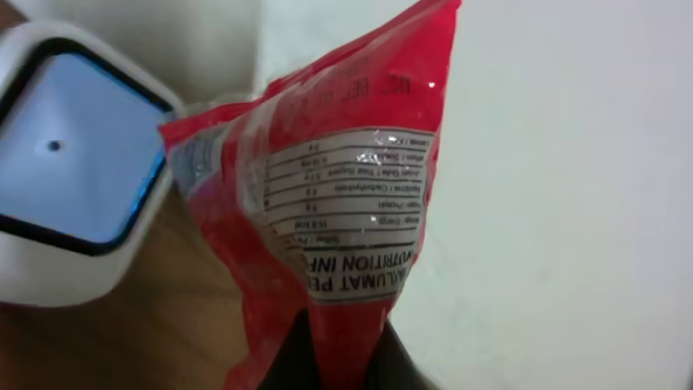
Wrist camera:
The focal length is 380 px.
Question: Which of the white scanner at (49, 182) and the point at (312, 389) is at the greater distance from the camera?
Answer: the white scanner at (49, 182)

Question: Does the point at (596, 154) appear deeper in the image than the point at (320, 348)? (yes/no)
Answer: yes

Question: Can you measure the red snack packet at (336, 190) to the white scanner at (49, 182) in cm? Roughly is fine.
Answer: 16 centimetres

Question: Work out how far the point at (21, 381) is from the camera's viewpoint. Report lengths in cm. Roughly is fine.
Answer: 19 centimetres

Question: Given the point at (315, 355) and the point at (158, 108), return the one farther from the camera.
Answer: the point at (158, 108)

Question: From where this photo was taken, how far away is the red snack packet at (336, 190) in cm? Roughly is fine.
Answer: 7 centimetres

Question: Need depth of the point at (260, 35) from the camera. Report lengths in cm. Roughly is fine.
Answer: 21 centimetres

